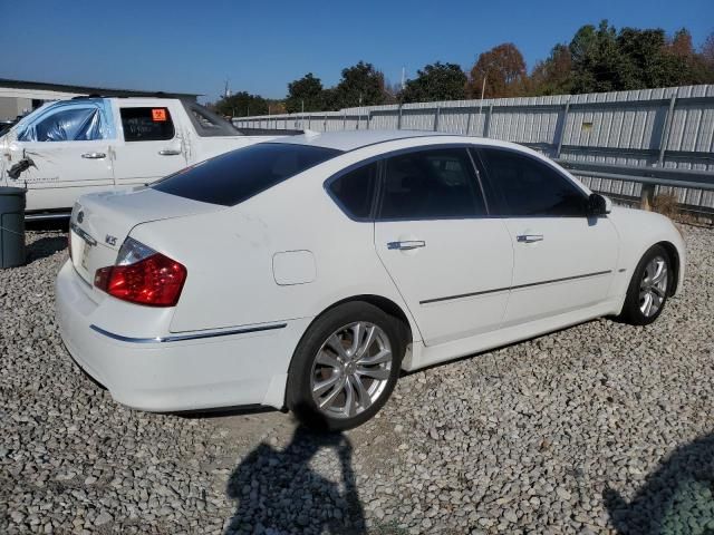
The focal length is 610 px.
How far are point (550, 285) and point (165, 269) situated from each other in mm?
2630

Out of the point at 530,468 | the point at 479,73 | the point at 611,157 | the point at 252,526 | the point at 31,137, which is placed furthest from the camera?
the point at 479,73

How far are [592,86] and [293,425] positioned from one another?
1208 inches

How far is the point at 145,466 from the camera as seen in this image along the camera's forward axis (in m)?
3.03

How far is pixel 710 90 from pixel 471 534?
12.3 m

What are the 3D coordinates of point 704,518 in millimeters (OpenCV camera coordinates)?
(1530, 1107, 2686)

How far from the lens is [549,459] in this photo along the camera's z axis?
3221 millimetres

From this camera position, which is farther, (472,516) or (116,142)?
(116,142)

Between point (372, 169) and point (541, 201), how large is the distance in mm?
1424

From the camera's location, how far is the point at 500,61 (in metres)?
57.6

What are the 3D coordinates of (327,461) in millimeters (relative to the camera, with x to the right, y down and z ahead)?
(-153, 1008, 3160)

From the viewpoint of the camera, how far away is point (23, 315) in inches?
197

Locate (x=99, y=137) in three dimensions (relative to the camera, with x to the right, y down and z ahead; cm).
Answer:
(-327, -165, 776)

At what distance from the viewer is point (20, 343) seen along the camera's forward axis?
4.42m

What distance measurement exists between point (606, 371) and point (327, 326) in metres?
2.31

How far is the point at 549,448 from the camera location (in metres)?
3.33

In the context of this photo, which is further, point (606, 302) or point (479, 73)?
point (479, 73)

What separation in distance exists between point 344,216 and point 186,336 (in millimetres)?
1041

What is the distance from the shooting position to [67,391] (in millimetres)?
3736

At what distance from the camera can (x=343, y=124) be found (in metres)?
30.3

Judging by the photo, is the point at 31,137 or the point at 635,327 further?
the point at 31,137

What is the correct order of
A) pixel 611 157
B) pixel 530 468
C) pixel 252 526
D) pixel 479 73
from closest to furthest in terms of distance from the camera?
1. pixel 252 526
2. pixel 530 468
3. pixel 611 157
4. pixel 479 73

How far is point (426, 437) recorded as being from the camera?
342 centimetres
